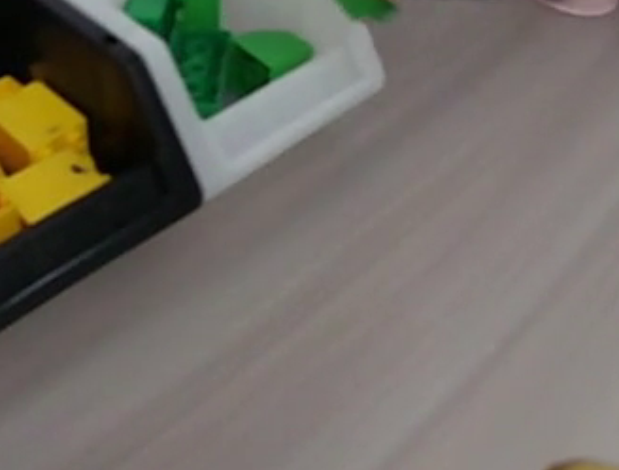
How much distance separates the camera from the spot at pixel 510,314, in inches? 13.4 inches
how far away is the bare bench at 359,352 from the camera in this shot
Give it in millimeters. 321 millimeters
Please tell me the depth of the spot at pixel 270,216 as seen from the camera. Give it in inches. 14.3 inches
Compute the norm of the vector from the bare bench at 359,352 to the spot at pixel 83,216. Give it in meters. 0.123 meters
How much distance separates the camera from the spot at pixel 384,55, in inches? 17.7 inches
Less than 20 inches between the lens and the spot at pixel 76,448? Yes
